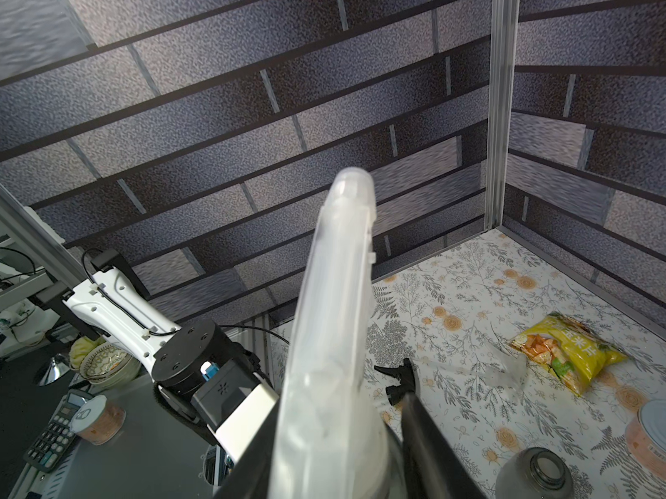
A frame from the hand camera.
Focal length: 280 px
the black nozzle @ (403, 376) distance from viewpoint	53.8 centimetres.
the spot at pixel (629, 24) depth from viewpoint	40.2 centimetres.
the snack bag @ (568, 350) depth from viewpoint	46.3 centimetres.
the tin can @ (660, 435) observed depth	33.6 centimetres.
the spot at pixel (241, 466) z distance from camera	6.7 centimetres.
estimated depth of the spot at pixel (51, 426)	69.0 centimetres.
